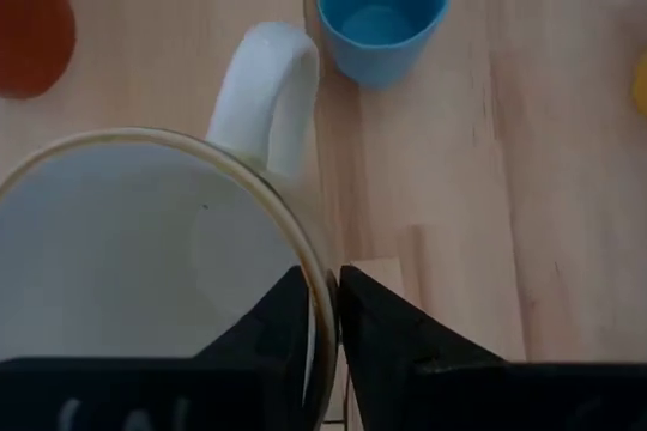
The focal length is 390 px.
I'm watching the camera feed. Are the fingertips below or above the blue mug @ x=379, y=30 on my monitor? Below.
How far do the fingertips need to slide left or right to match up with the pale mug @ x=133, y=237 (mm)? Left 65 millimetres.
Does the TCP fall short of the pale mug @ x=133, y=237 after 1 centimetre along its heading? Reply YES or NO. YES.
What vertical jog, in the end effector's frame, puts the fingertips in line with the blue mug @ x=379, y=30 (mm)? Up 95 millimetres.
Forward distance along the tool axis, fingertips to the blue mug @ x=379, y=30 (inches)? Approx. 10.5 inches.
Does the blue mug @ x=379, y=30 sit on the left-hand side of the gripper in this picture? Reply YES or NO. NO.
